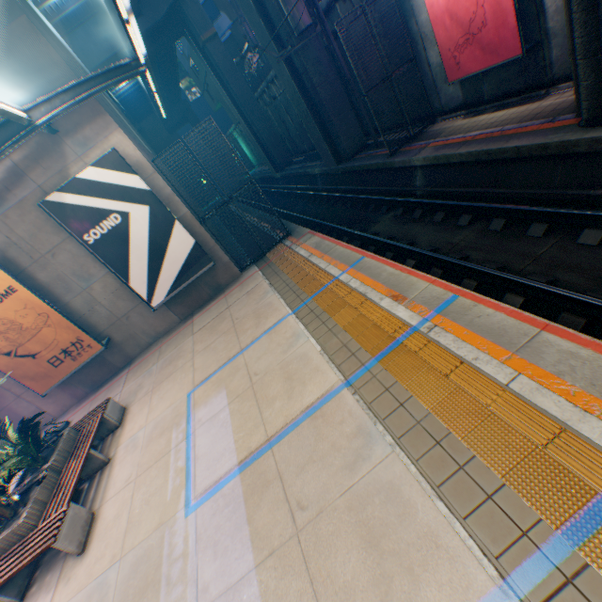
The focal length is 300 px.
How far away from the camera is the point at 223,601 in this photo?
3.49m

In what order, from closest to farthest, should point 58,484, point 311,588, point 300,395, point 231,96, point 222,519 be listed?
point 311,588 → point 222,519 → point 300,395 → point 58,484 → point 231,96

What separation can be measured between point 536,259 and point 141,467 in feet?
30.4

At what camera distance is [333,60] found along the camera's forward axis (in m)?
15.6

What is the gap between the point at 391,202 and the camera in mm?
11836

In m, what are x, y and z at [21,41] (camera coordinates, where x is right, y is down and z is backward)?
(-7.39, -6.85, -7.95)

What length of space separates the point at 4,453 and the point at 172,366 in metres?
3.95

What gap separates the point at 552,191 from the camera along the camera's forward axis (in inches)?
277

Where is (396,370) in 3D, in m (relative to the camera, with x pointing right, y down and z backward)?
(1.44, 1.05, -4.55)

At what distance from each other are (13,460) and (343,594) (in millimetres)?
7014

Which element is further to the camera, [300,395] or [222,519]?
[300,395]

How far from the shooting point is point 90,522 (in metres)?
5.79

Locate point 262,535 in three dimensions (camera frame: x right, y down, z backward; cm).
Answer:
(-48, 297, -380)

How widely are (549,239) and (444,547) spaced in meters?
6.45

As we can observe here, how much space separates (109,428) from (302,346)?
19.8 ft

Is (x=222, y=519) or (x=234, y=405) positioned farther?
(x=234, y=405)

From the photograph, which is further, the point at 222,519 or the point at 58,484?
the point at 58,484

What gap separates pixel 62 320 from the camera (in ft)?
32.0

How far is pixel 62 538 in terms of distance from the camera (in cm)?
521

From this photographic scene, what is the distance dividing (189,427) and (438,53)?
13.4 m

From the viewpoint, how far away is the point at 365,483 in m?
3.58

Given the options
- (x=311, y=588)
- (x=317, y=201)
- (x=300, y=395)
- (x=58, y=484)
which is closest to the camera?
(x=311, y=588)

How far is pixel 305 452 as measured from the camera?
4.35 meters
